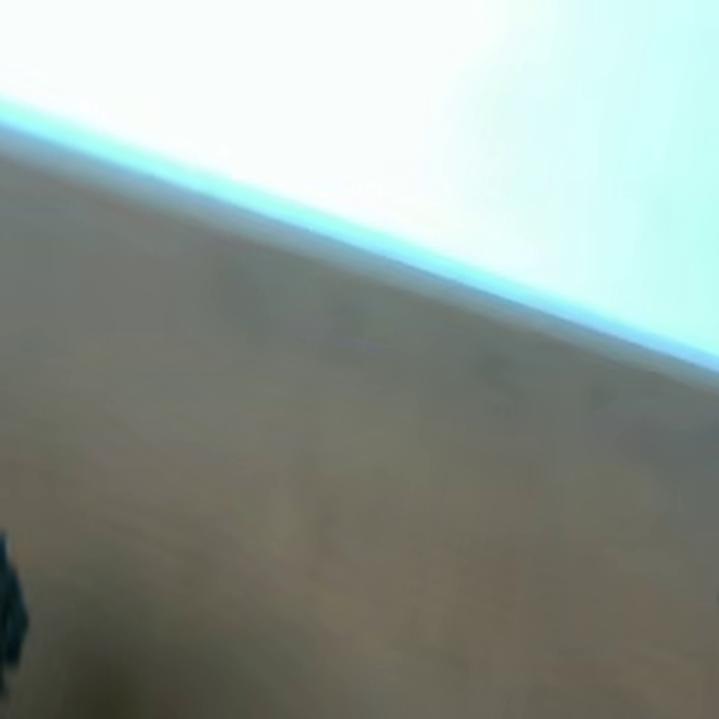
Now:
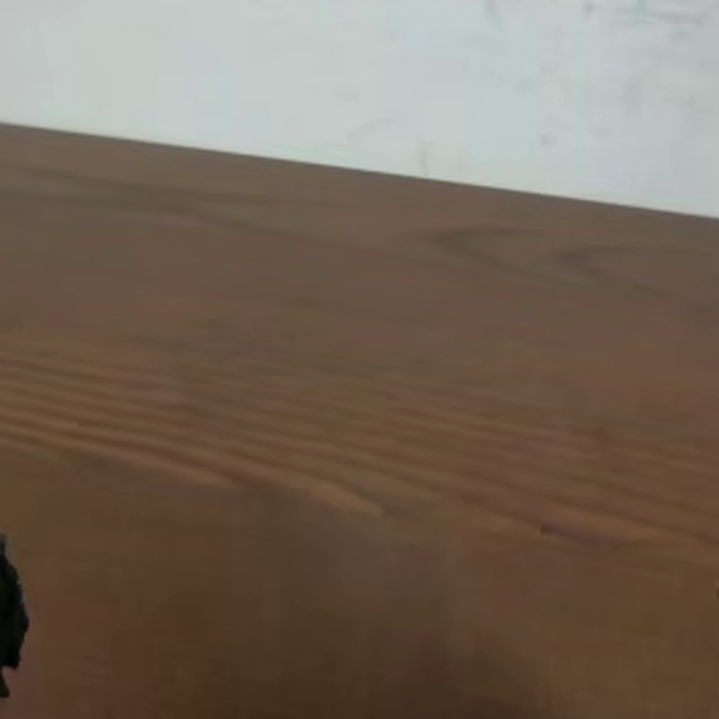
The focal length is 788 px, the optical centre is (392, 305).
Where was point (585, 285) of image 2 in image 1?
[339, 352]
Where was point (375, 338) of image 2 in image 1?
[121, 390]
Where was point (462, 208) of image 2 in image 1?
[240, 245]
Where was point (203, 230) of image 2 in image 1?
out of view
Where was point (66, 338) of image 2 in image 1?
out of view
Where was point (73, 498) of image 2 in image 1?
out of view
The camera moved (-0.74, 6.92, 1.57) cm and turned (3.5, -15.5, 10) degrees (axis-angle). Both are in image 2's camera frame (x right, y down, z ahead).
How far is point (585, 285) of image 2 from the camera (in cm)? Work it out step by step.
Match in image 1: (339, 352)
Lens distortion: small
With the camera's turn undone = (339, 352) rotated by (-3.5, 15.5, -10) degrees = (567, 392)
Shift in y = 392 − 285 = 107 px
Pixels from centre = 392 − 305 = 87 px
Depth = (focal length × move down − pixels from centre × move ahead) / shift = (788 × 6.92 − 87 × 1.57) / 107 = (5452.96 − 136.59) / 107 = 5316.37 / 107 = 49.7 cm
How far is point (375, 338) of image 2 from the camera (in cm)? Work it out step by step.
Match in image 1: (121, 390)
Lens distortion: small
With the camera's turn undone = (121, 390) rotated by (-3.5, 15.5, -10) degrees = (364, 460)
Shift in y = 460 − 338 = 122 px
Pixels from centre = 460 − 305 = 155 px
Depth = (focal length × move down − pixels from centre × move ahead) / shift = (788 × 6.92 − 155 × 1.57) / 122 = (5452.96 − 243.35) / 122 = 5209.61 / 122 = 42.7 cm
